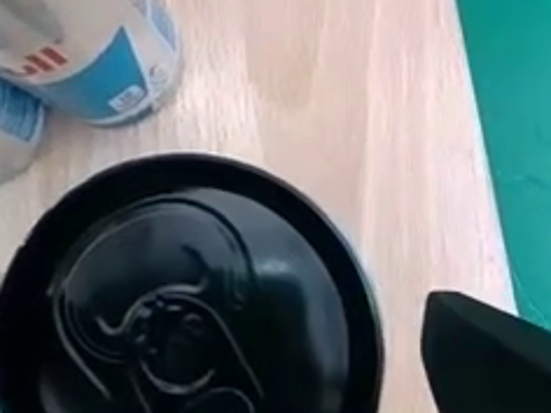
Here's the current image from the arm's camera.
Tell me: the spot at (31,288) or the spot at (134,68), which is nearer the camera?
the spot at (31,288)
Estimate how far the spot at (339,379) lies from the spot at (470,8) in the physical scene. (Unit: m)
0.232 m
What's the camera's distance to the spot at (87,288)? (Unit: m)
0.107 m
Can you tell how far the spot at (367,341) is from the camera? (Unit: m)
0.109 m
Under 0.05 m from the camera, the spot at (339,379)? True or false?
false
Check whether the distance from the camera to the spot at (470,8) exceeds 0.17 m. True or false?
true
